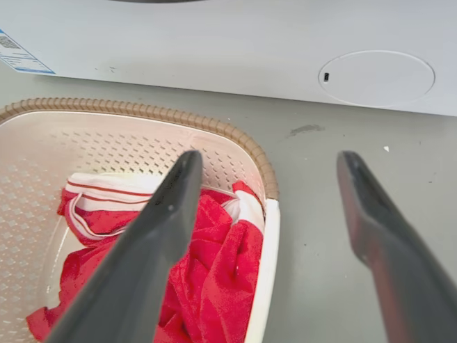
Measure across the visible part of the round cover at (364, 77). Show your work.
Physical size ≈ 12.2 cm
Opposite edges: (318, 74), (433, 83)
Size in the image = √((433 − 318)² + (83 − 74)²) = 115 px
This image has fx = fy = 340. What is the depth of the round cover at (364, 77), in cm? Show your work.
Distance = focal length × physical size ÷ size in the image = 340 × 12.2 ÷ 115 = 36.1 cm
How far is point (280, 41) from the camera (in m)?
0.342
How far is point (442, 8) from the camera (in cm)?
26.8
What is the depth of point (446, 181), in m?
0.401
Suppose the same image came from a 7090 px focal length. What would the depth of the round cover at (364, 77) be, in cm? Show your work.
Distance = focal length × physical size ÷ size in the image = 7090 × 12.2 ÷ 115 = 752.2 cm
